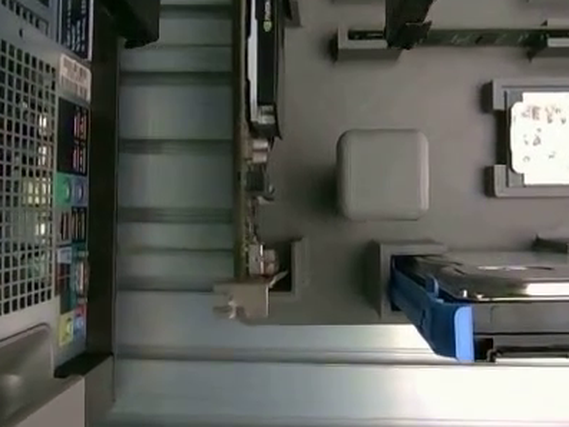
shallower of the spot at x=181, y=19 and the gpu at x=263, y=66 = the gpu at x=263, y=66
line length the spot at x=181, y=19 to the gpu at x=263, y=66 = 11.3 cm
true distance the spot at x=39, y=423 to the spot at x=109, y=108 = 16.6 cm
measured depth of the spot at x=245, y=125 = 25.1 cm
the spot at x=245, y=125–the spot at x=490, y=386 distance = 20.9 cm
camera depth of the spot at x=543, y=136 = 30.1 cm
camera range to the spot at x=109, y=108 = 31.6 cm
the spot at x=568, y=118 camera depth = 30.0 cm
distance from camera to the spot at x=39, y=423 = 23.3 cm
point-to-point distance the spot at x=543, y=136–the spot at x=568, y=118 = 1.7 cm
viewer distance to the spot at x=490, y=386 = 32.5 cm
